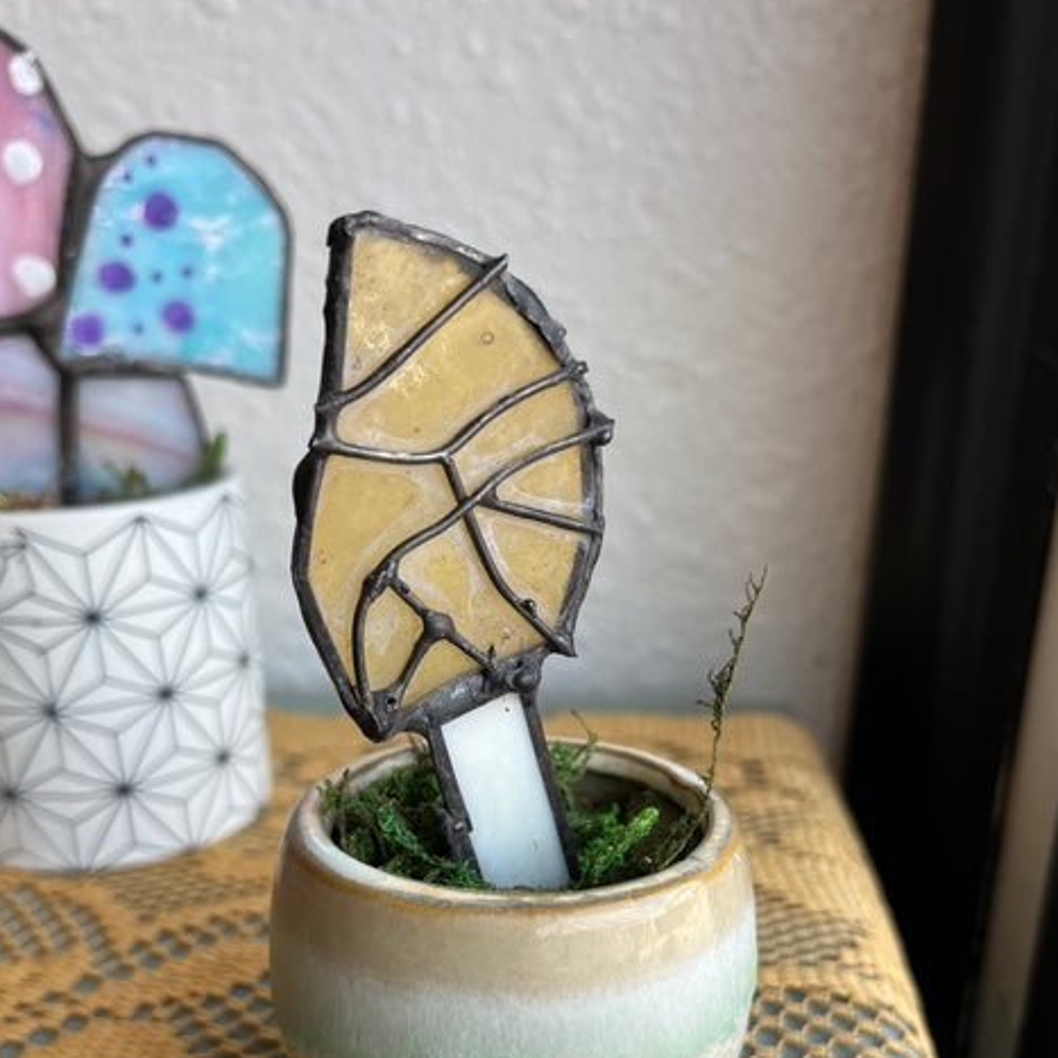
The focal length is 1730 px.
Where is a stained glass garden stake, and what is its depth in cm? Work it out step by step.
Location: (451, 526)
Endpoints: (415, 227), (497, 884)
Size in the image = √((497 − 415)² + (884 − 227)²) = 662 px
True size ≈ 9.3 cm
Distance from the camera = focal length × true size ÷ size in the image = 1730 × 9.3 ÷ 662 = 24.3 cm
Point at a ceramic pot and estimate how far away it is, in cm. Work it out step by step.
Location: (513, 1022)
Endpoints: (282, 1027), (748, 1009)
Size in the image = √((748 − 282)² + (1027 − 1009)²) = 466 px
True size ≈ 6.2 cm
Distance from the camera = focal length × true size ÷ size in the image = 1730 × 6.2 ÷ 466 = 23.0 cm
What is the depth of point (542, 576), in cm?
25.4
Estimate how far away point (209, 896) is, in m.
0.35
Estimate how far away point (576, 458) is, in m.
0.25
